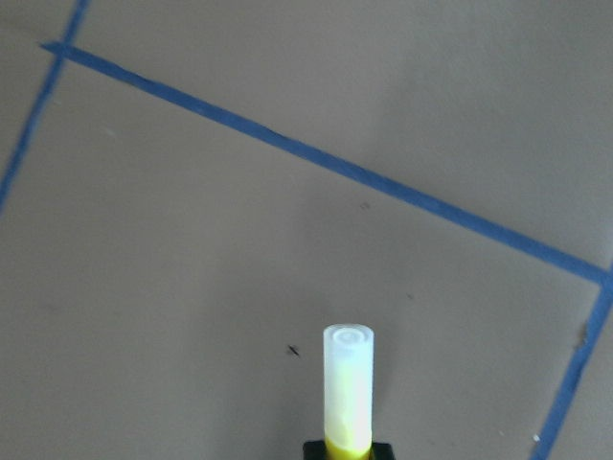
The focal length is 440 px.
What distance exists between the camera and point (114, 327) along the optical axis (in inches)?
12.22

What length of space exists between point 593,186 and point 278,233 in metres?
0.21

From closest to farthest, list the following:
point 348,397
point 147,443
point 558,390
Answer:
point 348,397
point 558,390
point 147,443

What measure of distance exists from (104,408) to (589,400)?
32.0cm

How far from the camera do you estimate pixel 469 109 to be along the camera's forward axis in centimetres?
29.3

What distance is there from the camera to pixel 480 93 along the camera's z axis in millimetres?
293

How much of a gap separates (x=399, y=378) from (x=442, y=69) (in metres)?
0.21

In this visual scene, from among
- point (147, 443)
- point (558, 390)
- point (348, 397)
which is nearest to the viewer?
point (348, 397)

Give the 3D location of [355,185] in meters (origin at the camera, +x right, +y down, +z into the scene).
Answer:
(0.033, -0.029, 0.299)

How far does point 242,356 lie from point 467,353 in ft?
0.49

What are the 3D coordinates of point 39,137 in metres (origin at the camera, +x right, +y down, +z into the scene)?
(-0.196, -0.067, 0.324)

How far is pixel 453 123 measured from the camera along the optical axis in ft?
0.96

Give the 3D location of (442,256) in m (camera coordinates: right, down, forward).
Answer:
(0.089, 0.018, 0.291)

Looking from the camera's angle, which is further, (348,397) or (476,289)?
(476,289)

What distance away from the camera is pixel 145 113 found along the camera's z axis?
31.6 cm

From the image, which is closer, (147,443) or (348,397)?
(348,397)

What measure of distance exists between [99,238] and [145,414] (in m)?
0.13

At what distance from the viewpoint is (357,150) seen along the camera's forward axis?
30.0 cm

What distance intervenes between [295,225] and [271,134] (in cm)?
6.5

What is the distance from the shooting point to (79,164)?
31.9cm

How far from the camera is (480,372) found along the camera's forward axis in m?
0.28

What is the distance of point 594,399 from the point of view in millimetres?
277
